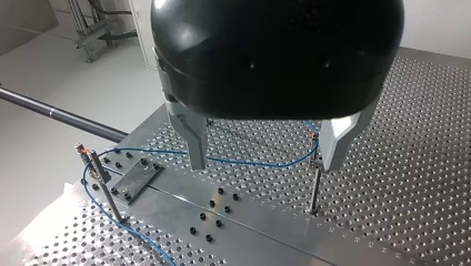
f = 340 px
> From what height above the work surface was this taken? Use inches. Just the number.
18.8
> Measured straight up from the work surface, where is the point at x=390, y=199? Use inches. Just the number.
0.0
